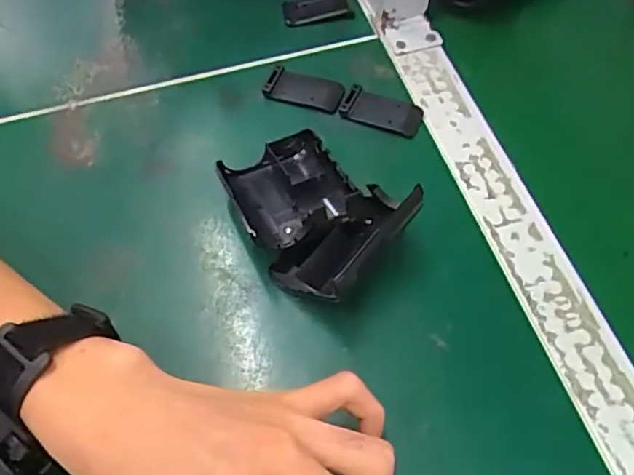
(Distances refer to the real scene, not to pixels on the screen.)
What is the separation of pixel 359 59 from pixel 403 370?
0.809 feet

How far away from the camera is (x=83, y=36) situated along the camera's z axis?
0.482 metres

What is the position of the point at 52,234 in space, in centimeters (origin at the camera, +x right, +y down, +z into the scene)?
(-20.7, -0.2, 45.4)

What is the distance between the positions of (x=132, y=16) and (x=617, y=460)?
0.463 m

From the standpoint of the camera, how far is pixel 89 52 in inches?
18.44

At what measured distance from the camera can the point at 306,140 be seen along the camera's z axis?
0.377 m

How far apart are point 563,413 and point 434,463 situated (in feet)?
0.246

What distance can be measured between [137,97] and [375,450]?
12.51 inches

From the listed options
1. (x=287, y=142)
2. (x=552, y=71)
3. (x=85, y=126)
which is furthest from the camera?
(x=552, y=71)

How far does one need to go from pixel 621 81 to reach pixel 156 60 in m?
0.537

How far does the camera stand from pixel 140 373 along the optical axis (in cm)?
25.6

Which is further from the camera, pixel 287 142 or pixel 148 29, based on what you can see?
pixel 148 29

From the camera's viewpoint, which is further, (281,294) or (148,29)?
(148,29)

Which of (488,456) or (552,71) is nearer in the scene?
(488,456)

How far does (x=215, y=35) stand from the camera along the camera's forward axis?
47.0 cm

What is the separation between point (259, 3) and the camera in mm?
488

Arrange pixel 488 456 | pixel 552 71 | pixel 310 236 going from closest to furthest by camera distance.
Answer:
pixel 488 456, pixel 310 236, pixel 552 71

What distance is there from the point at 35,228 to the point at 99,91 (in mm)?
119

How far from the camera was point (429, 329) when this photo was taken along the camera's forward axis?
0.325 meters

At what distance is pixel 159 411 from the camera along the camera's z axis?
0.235 meters

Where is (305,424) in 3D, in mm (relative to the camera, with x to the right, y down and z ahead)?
(-5, 78, 239)

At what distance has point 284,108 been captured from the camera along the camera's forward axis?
0.420 m

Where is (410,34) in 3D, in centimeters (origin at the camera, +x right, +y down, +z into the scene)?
(7.5, -16.1, 47.2)
